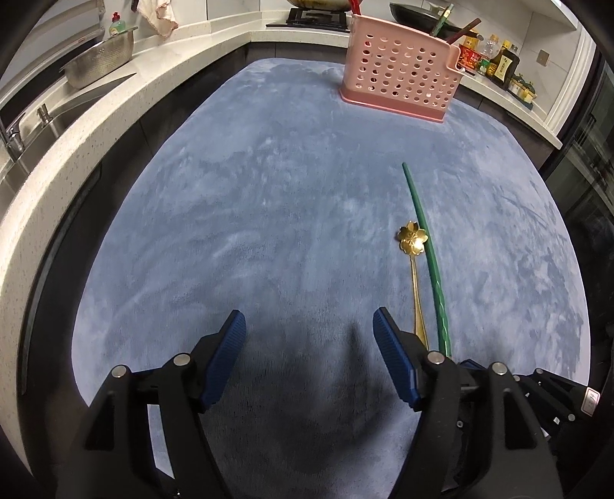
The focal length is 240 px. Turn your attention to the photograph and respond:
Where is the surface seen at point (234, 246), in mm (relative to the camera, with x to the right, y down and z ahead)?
(-57, -2, 176)

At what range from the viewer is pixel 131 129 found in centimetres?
23.3

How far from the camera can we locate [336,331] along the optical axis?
15.3cm

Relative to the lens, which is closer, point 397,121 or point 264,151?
point 264,151

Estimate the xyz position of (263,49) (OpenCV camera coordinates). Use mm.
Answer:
(-138, -618, 527)

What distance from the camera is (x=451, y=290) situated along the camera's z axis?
6.78 inches

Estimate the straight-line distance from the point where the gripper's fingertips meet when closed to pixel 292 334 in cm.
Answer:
3.0

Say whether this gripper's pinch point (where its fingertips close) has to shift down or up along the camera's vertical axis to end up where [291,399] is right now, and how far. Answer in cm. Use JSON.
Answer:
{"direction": "down", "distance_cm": 6.1}

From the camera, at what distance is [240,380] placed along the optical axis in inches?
5.18

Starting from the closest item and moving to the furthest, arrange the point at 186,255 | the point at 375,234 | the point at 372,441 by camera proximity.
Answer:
the point at 372,441 → the point at 186,255 → the point at 375,234

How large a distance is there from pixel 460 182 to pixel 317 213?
19.6 cm

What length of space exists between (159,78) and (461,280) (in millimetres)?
469

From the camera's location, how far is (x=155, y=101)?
0.825 ft

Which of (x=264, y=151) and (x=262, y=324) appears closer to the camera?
(x=262, y=324)

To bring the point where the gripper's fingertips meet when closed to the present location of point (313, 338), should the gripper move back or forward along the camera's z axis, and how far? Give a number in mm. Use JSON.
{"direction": "forward", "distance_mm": 19}

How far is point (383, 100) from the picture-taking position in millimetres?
298

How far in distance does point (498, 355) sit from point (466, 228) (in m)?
0.13

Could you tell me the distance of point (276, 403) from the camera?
12.6 cm

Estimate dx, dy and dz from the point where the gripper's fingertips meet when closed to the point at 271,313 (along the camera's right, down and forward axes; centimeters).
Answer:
(-2.4, 0.9, 2.5)

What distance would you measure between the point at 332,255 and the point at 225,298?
85 mm

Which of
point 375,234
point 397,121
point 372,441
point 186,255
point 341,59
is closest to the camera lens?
point 372,441

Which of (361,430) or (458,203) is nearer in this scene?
(361,430)

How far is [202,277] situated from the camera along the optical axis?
0.534 feet

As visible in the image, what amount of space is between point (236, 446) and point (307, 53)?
84.0cm

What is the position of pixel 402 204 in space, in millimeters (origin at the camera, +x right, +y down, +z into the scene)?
(92, -43, 212)

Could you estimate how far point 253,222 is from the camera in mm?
189

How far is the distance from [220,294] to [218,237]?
0.05 m
